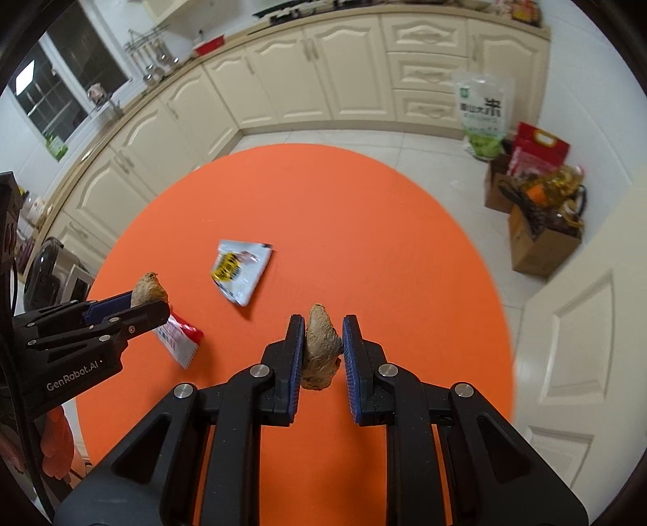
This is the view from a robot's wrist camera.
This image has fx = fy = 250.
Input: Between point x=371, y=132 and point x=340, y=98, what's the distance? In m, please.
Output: 0.28 m
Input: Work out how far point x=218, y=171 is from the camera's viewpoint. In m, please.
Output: 0.30 m
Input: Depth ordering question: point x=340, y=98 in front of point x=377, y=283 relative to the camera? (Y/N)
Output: N
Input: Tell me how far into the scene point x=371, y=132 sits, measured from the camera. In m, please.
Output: 1.38 m
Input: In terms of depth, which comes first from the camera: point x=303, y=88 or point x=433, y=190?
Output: point x=433, y=190
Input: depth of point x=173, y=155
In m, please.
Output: 1.33 m
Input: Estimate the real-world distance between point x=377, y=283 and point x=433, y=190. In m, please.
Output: 1.08 m
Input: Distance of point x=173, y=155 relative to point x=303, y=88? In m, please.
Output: 0.94 m
